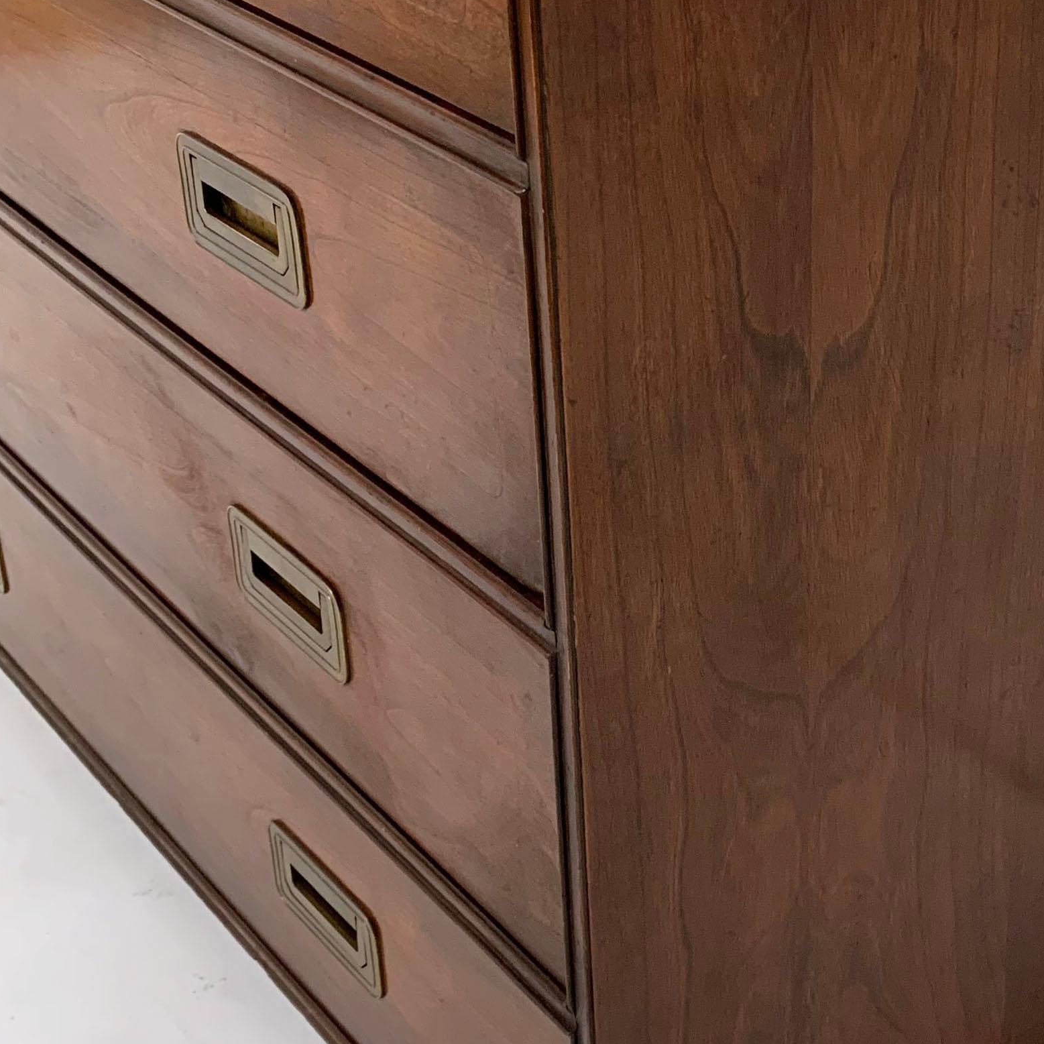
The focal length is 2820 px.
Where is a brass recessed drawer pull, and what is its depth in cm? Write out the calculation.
Pixel: (245, 220)
Edge pixels: (178, 137), (310, 303)
Apparent size = sqrt((310 - 178)**2 + (303 - 137)**2) = 212 px
Actual size ~ 9.1 cm
Depth = focal length * actual size / apparent size = 2820 * 9.1 / 212 = 121.0 cm
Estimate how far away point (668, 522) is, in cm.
110.0
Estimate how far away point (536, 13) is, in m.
0.983
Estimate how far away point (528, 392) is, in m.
1.060
